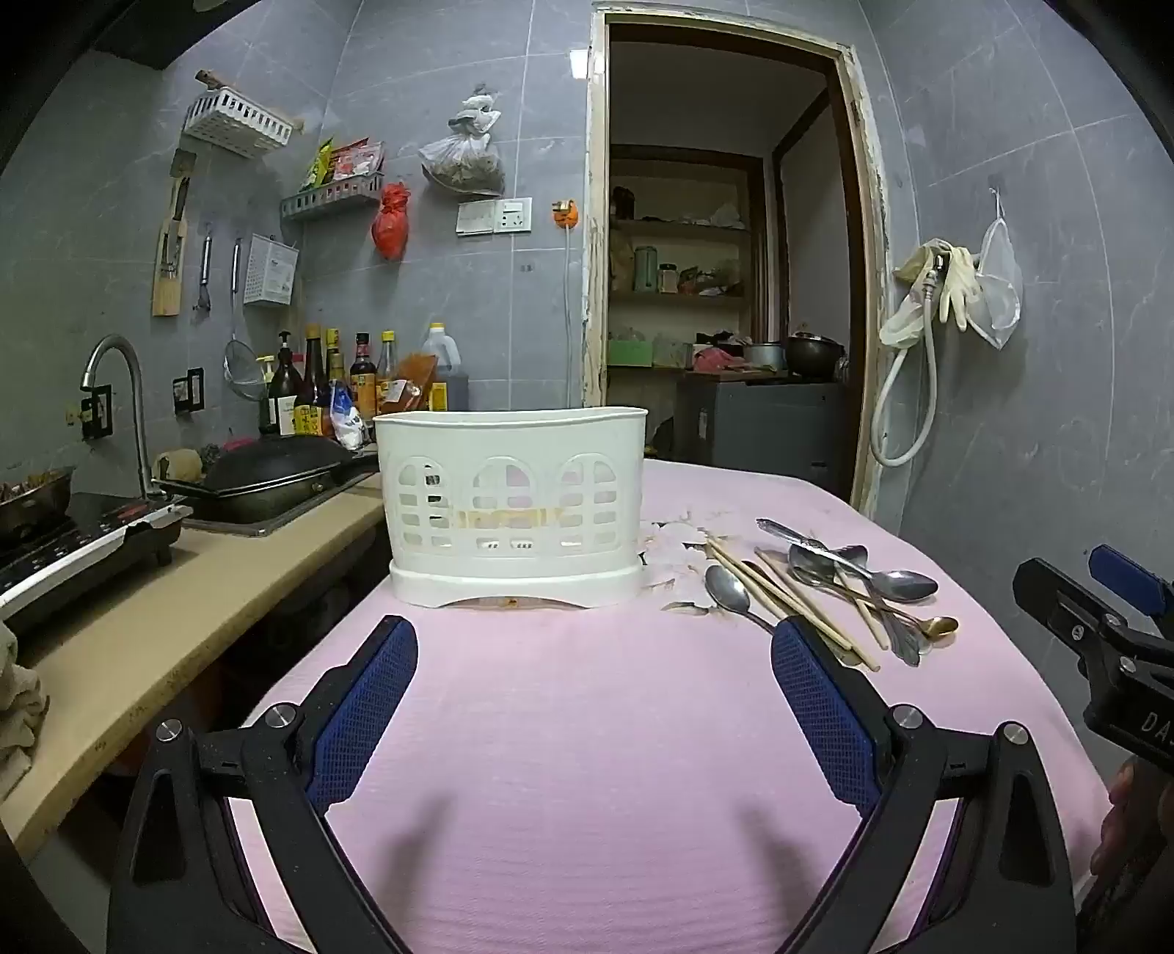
Question: Which of the wok or the open doorway does not have the other one to its right, from the camera's view?
Answer: the open doorway

Question: To make the wok bump the open doorway by a sideways shove, should the shove go rightward or leftward, as the camera sees it?
Answer: rightward

Question: Would an on-camera flash light the wok more strongly than the open doorway?
Answer: yes

